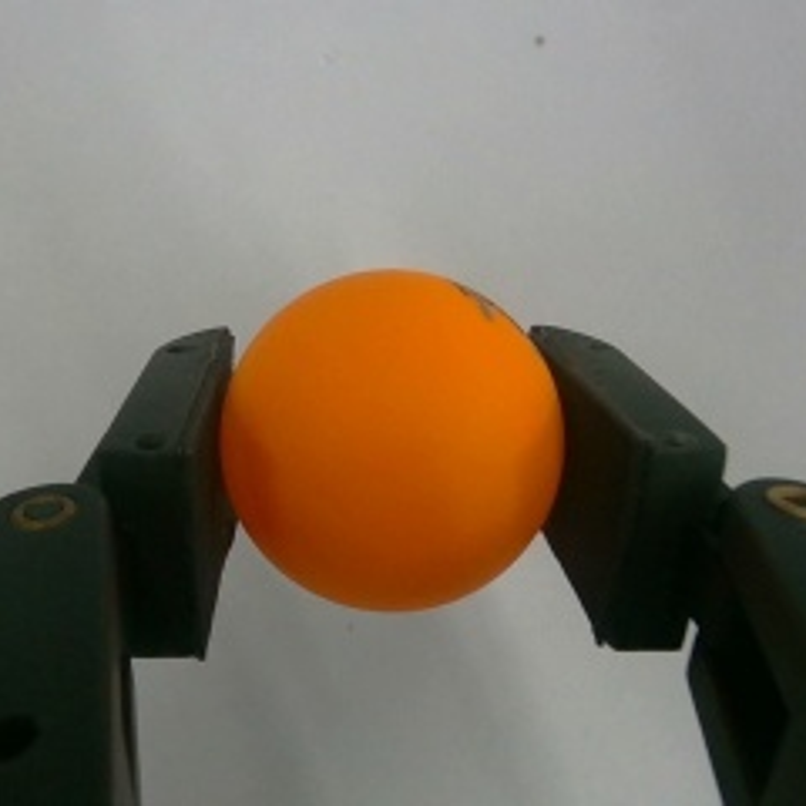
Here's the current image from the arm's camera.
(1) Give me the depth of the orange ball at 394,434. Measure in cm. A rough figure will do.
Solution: 8 cm
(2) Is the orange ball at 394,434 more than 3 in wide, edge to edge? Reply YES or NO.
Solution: NO
